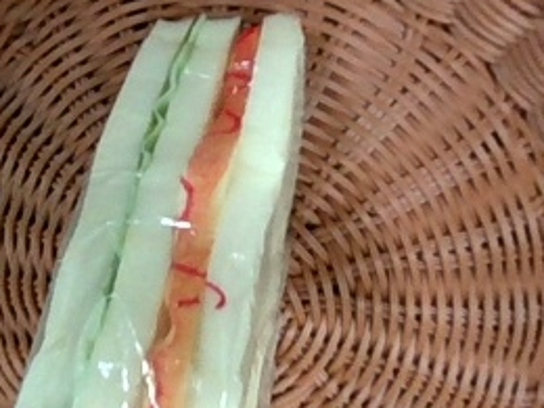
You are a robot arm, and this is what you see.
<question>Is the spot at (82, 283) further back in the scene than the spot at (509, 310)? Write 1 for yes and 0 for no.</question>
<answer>0</answer>
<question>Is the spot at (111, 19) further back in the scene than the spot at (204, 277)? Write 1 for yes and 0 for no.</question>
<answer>1</answer>
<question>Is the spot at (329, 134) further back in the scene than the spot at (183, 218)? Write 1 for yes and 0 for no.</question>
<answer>1</answer>
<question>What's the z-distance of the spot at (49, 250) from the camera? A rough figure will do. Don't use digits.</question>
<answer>eleven inches</answer>
